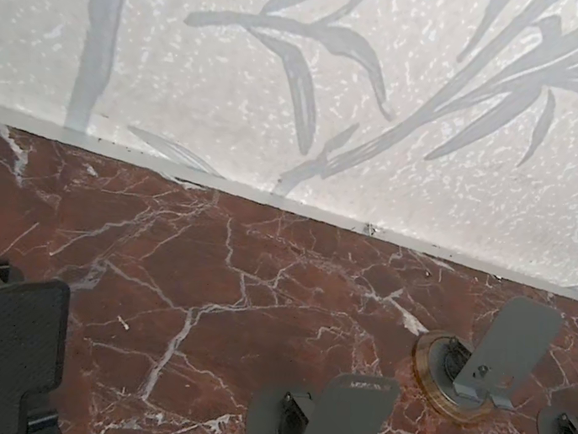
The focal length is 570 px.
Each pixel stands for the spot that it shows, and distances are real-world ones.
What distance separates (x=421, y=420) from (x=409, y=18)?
13.34 inches

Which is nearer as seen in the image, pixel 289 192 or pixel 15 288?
pixel 15 288

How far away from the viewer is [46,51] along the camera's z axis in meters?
0.51

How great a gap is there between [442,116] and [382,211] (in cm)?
13.5

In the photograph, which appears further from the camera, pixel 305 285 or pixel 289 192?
pixel 289 192

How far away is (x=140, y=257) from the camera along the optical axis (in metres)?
0.48

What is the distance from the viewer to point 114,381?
408 mm

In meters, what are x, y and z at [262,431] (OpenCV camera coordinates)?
(-0.015, 0.149, 0.428)

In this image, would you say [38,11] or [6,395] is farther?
[38,11]

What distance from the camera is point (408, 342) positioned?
55.0 cm

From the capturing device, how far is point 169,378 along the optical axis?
426mm

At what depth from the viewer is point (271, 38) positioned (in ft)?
1.68

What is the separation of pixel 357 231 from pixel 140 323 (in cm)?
26.3

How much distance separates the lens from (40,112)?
552 mm

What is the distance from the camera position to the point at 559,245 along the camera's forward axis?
727 millimetres

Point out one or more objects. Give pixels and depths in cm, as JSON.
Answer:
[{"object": "stands", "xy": [329, 431], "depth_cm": 37.7}]

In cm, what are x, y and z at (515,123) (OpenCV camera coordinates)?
(24.9, -9.5, 58.6)

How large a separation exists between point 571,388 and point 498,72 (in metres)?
0.35
